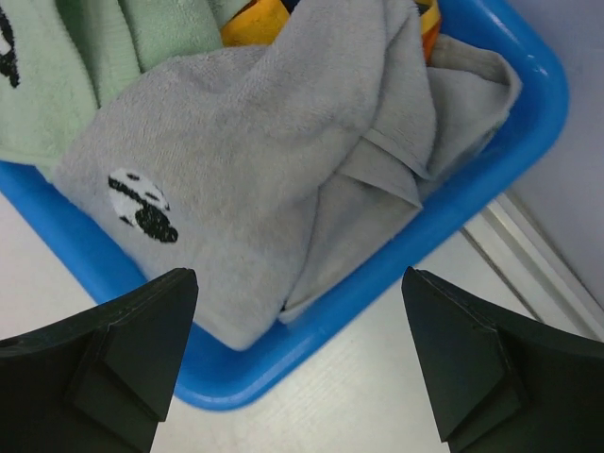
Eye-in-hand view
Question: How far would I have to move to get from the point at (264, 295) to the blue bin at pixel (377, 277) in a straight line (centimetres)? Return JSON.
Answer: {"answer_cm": 7.3}

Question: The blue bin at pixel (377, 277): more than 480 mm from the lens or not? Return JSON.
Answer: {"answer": false}

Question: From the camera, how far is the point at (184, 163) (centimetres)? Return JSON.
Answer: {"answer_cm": 19.6}

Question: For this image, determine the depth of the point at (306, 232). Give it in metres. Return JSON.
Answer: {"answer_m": 0.227}

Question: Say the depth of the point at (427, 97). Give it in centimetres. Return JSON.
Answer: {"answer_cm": 22.3}

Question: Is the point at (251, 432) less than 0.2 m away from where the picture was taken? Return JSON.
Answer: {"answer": false}

